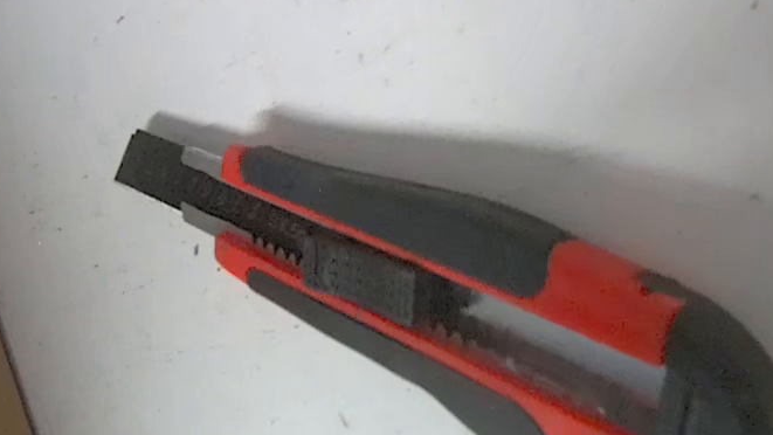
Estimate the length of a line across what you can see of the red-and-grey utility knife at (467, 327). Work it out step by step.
Physical size: about 3.9 cm
Edge pixels: (429, 393), (534, 216)
Size in the image = sqrt((534 - 429)^2 + (393 - 216)^2) = 206 px
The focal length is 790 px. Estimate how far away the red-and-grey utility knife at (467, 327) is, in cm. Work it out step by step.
Distance = focal length * physical size / size in the image = 790 * 3.9 / 206 = 15.0 cm
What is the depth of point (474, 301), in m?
0.16
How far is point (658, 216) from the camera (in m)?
0.14
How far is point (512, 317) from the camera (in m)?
0.15
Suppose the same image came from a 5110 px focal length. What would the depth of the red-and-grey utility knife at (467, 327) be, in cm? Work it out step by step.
Distance = focal length * physical size / size in the image = 5110 * 3.9 / 206 = 96.7 cm
